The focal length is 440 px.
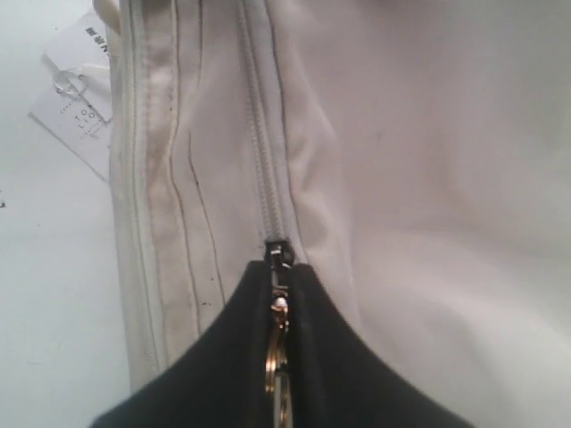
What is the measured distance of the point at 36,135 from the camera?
1.009 feet

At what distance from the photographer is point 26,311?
11.70 inches

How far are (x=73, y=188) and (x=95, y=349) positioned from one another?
110 millimetres

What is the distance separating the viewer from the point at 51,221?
0.303 m

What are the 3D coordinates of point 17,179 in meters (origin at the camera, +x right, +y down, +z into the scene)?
(-0.182, -0.010, 0.302)

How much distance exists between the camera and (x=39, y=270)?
30.0 centimetres

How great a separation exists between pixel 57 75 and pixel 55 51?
18 millimetres

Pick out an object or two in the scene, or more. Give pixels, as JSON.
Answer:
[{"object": "slider", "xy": [277, 251]}]

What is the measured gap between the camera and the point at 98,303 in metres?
0.302

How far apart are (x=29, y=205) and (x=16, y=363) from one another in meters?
0.105

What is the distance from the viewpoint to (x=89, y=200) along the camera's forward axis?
1.009 feet

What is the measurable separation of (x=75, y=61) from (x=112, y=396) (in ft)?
0.764

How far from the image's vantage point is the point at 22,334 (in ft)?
0.972

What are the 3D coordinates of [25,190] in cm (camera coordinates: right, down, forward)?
(-17.7, -0.2, 30.2)

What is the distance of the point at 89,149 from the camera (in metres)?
0.311
